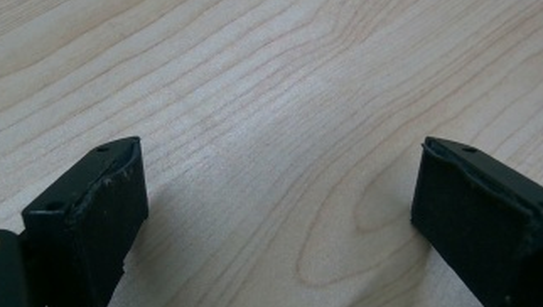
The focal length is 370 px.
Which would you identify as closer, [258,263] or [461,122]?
[258,263]

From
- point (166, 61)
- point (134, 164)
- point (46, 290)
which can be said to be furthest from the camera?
point (166, 61)

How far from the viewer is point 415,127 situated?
0.12 m

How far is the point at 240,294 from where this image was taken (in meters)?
0.09

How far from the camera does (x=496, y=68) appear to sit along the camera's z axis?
129mm

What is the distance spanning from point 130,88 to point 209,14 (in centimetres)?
4.1

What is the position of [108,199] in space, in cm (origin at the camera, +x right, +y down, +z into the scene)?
(-3.2, 0.9, 7.0)

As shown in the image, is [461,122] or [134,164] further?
[461,122]

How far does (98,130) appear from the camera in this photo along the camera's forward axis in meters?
0.11

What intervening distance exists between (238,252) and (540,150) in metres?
0.10

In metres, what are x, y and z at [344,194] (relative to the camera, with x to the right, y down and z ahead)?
(0.021, 0.012, 0.105)

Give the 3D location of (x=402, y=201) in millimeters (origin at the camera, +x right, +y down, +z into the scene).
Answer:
(37, 14, 105)

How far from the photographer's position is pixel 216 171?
107 millimetres

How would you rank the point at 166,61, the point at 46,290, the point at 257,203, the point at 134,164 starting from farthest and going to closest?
1. the point at 166,61
2. the point at 257,203
3. the point at 134,164
4. the point at 46,290

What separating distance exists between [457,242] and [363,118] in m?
0.05

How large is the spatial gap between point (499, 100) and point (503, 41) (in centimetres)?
2.7

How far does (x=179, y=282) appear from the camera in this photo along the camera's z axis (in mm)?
92

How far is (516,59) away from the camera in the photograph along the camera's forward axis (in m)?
0.13

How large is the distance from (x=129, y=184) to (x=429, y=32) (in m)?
0.12

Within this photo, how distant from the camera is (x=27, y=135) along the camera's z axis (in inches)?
4.32

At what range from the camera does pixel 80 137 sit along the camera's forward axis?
110mm

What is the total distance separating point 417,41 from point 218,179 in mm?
86
